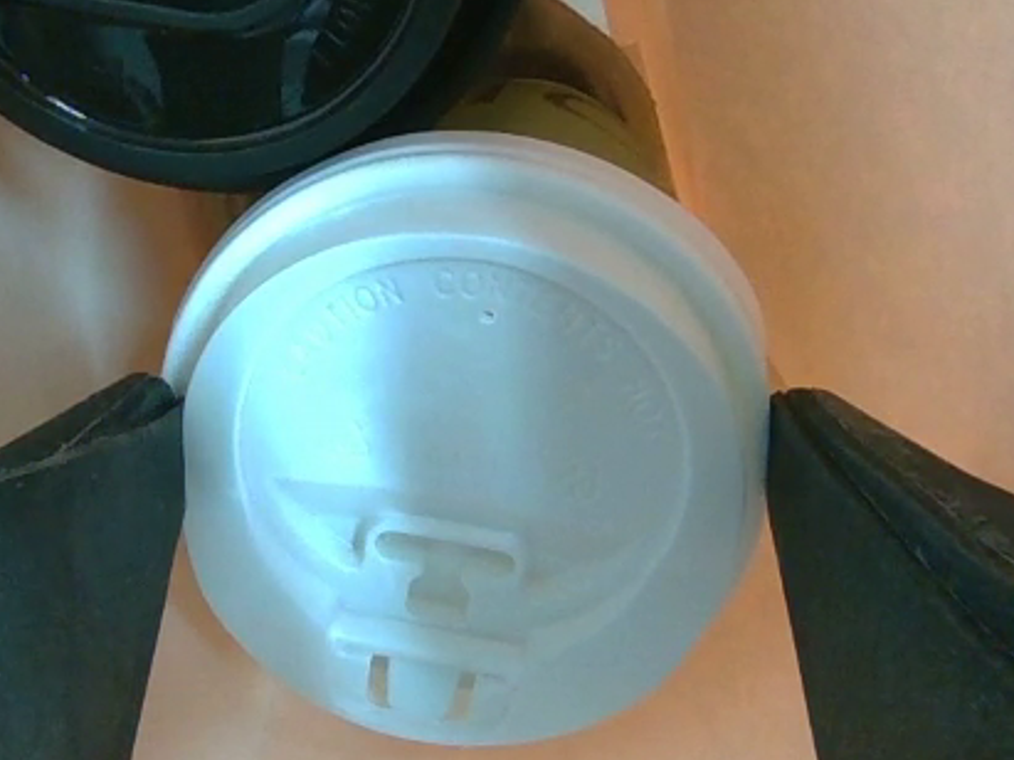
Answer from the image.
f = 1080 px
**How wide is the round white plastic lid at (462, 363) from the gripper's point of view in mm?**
75 millimetres

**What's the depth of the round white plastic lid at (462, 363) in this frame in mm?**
131 millimetres

